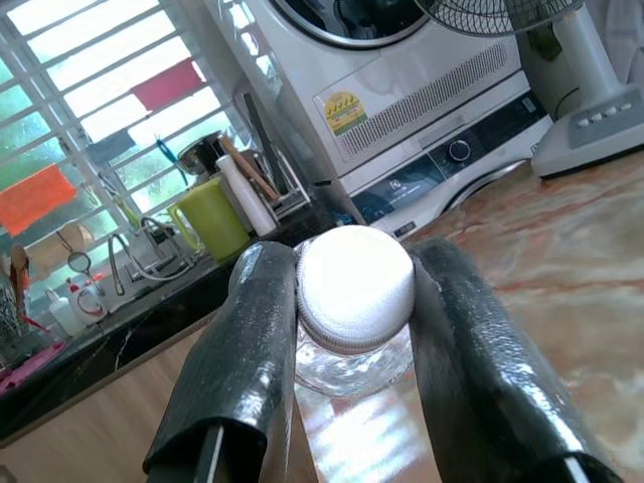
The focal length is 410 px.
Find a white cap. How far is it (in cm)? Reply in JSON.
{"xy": [354, 271], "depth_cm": 9.2}
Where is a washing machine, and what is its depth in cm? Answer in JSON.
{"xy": [352, 75], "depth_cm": 88.7}
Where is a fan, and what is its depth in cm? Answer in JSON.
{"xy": [607, 128], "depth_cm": 57.3}
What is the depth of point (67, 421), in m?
0.990
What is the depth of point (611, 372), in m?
0.251
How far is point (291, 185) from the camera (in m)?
1.089
